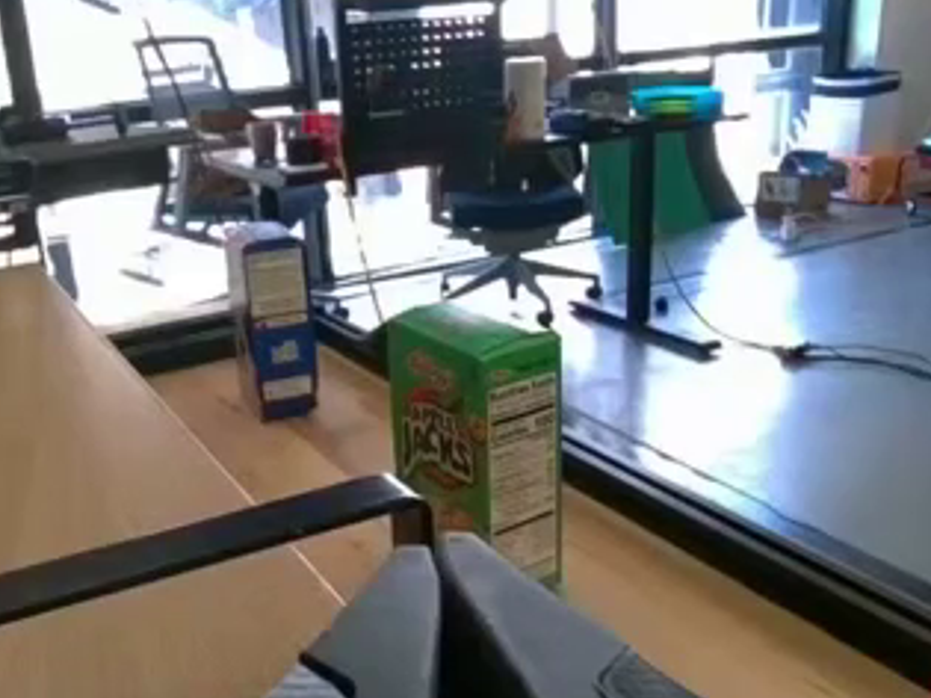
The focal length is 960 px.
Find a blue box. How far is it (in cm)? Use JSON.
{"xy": [267, 288], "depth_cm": 64.4}
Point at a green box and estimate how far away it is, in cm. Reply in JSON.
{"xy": [471, 365], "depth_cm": 38.7}
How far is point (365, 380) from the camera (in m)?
0.731
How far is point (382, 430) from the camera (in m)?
0.632
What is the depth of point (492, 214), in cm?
387.4
